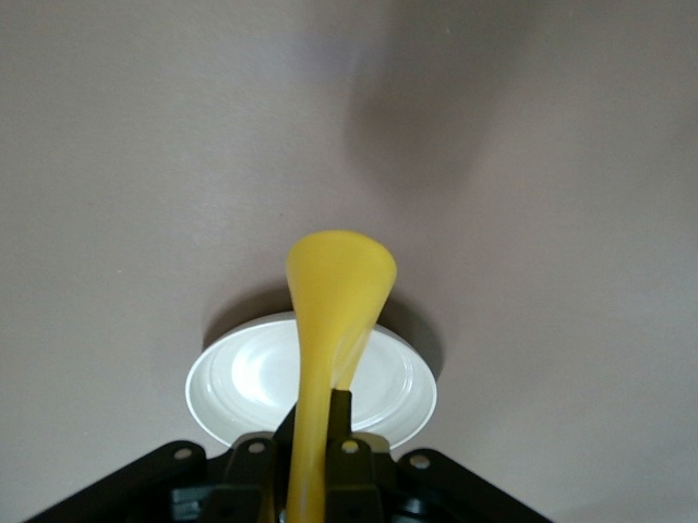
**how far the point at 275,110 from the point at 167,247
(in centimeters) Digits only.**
12.0

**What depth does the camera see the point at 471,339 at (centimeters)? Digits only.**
33.8

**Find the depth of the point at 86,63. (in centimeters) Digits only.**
20.8

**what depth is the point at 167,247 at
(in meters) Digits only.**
0.277

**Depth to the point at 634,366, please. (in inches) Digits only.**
14.3

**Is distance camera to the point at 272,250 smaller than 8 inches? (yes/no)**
no

